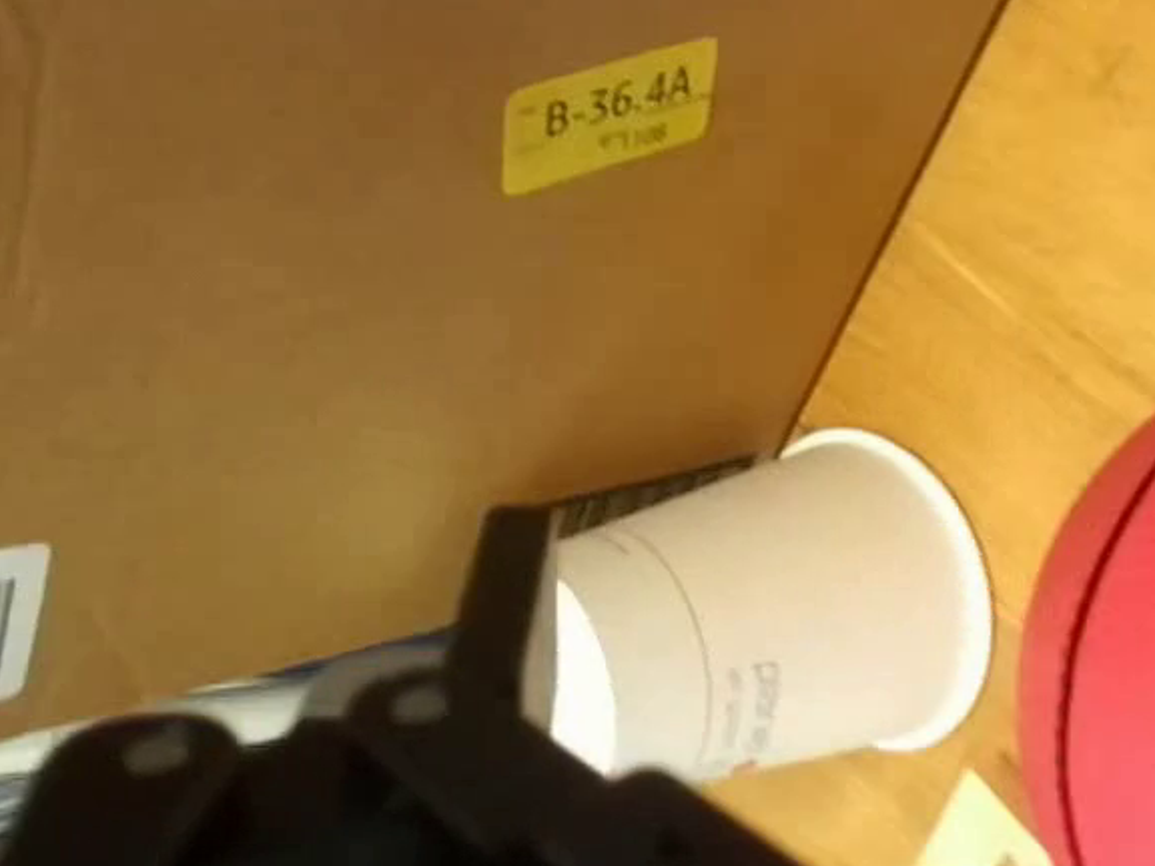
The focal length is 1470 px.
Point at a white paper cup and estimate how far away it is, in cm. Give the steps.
Pixel: (791, 608)
Edges: (744, 472), (787, 767)
Span in the image = sqrt((787 - 744)**2 + (767 - 472)**2) = 298 px
Real span ~ 7.2 cm
Distance from the camera = focal length * real span / span in the image = 1470 * 7.2 / 298 = 35.5 cm
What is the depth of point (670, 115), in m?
0.299
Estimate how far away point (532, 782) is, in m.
0.101
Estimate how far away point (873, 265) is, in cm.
38.6
